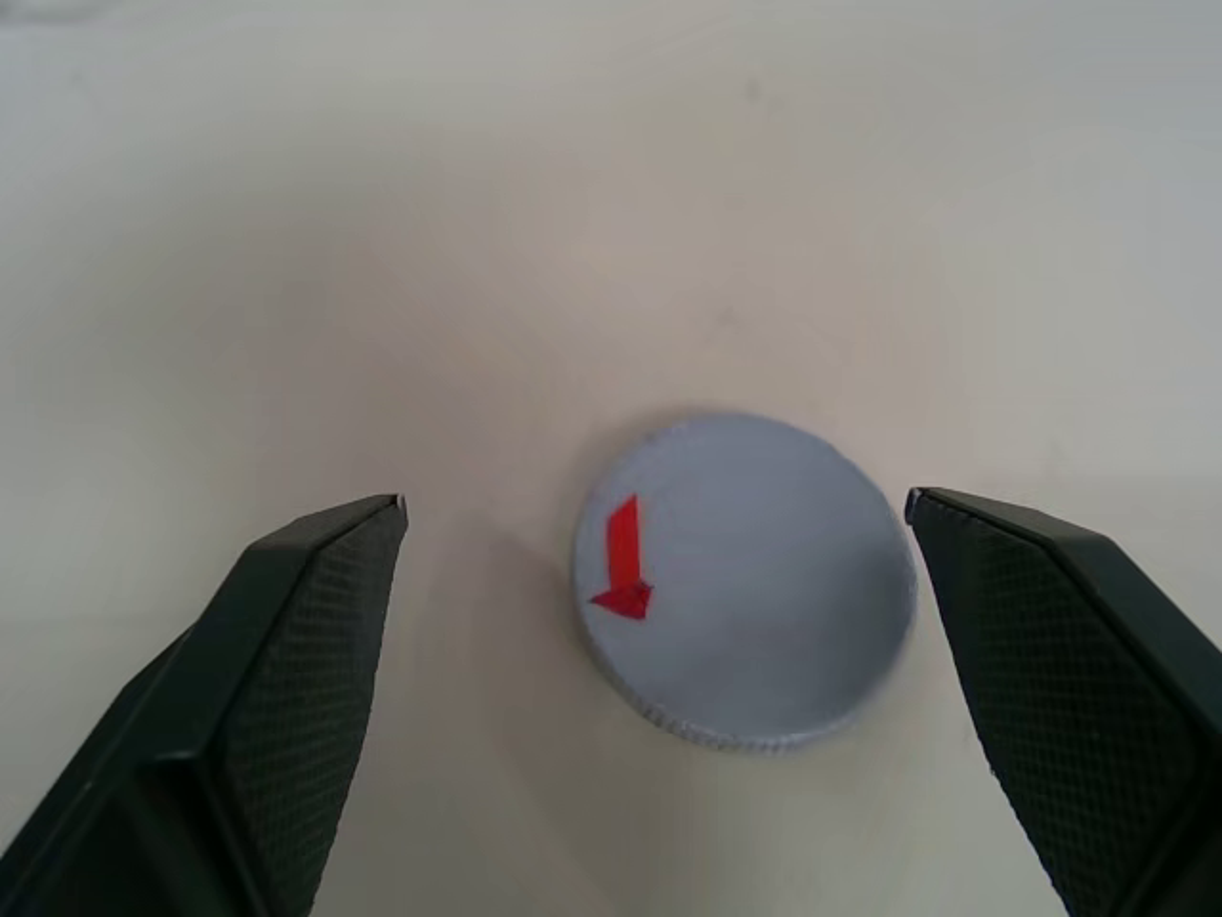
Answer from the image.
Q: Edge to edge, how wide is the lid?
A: 4.9cm.
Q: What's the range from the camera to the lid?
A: 11.0cm.
